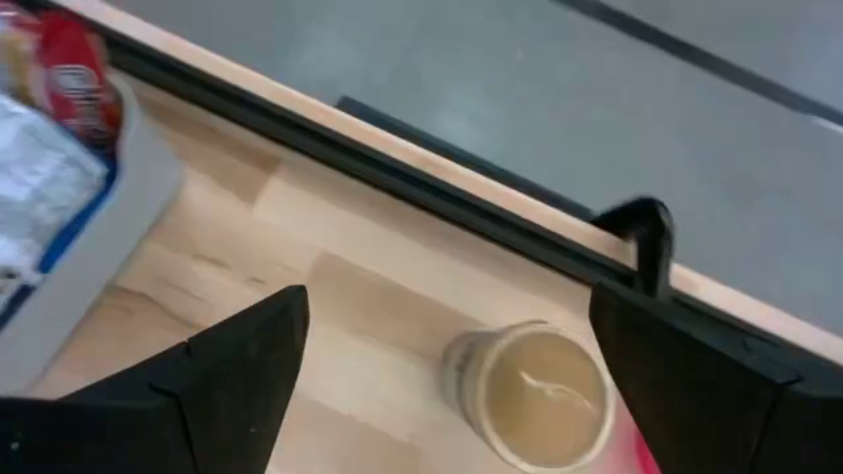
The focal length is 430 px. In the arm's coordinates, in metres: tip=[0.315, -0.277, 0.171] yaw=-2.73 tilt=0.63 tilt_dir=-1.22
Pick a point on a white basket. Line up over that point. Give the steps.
White basket: pixel (36, 331)
Spot straight below the gripper: (422, 334)
Error right in the image: about -0.206 m
Error up in the image: about -0.004 m
Image right, in the arm's axes = (cos(yaw), sin(yaw)) = (cos(-2.73), sin(-2.73)) = (-0.916, -0.400)
Image up, in the arm's axes = (-sin(yaw), cos(yaw)) = (0.400, -0.916)
Move = error right * image right + error up * image up = -0.206 * (-0.916, -0.400) + (-0.004) * (0.400, -0.916) = (0.187, 0.086) m
New position = tip + move = (0.315, -0.277) + (0.187, 0.086) = (0.502, -0.191) m
Length of the move = sqrt(0.187^2 + 0.086^2) = 0.206 m
Lined up already (within 0.02 m)? 0.206 >= 0.02, so no
